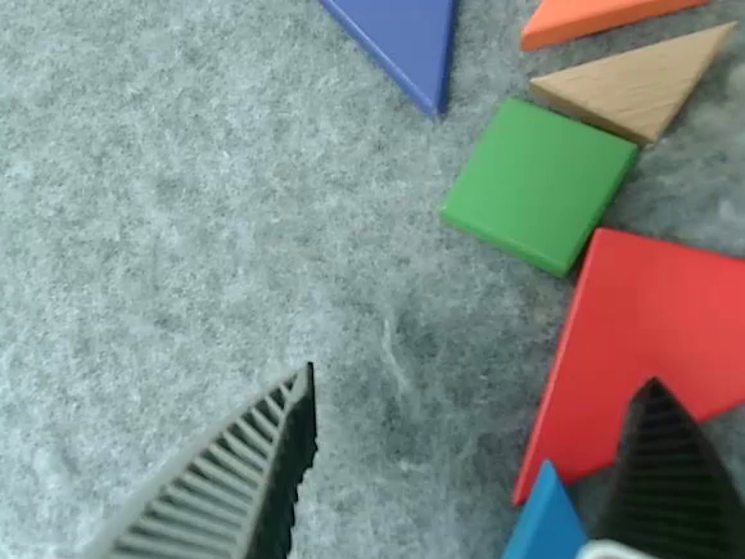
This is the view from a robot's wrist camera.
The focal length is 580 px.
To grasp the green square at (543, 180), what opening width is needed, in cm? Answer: The green square at (543, 180) measures 3.4 centimetres across.
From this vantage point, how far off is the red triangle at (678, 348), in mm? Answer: The camera is separated from the red triangle at (678, 348) by 127 millimetres.
